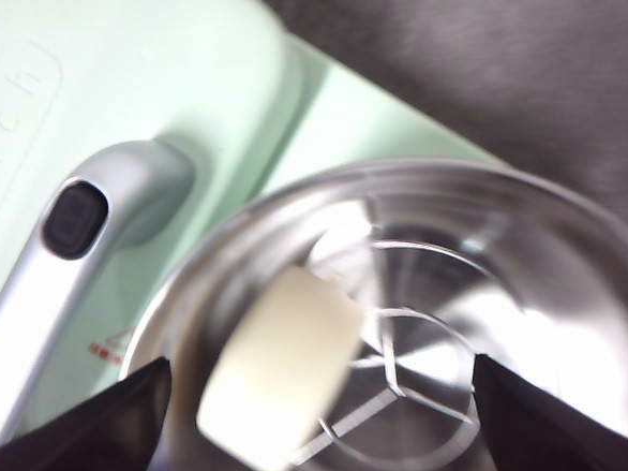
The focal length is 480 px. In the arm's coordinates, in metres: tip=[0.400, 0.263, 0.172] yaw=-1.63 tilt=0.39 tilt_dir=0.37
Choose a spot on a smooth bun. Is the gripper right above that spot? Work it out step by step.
Smooth bun: pixel (278, 370)
Going straight down, the gripper lands at: (331, 362)
Gap right in the picture: about -0.015 m
Gap up in the picture: about -0.003 m
Picture right, in the arm's axes = (cos(yaw), sin(yaw)) = (cos(-1.63), sin(-1.63)) = (-0.059, -0.998)
Picture up, in the arm's axes = (-sin(yaw), cos(yaw)) = (0.998, -0.059)
Move = gap right * picture right + gap up * picture up = -0.015 * (-0.059, -0.998) + (-0.003) * (0.998, -0.059) = (-0.002, 0.015) m
Goal = tip + move = (0.400, 0.263) + (-0.002, 0.015) = (0.398, 0.278) m
Length of the move = sqrt((-0.002)^2 + 0.015^2) = 0.015 m
Lined up (within 0.02 m)? 0.015 < 0.02, so yes
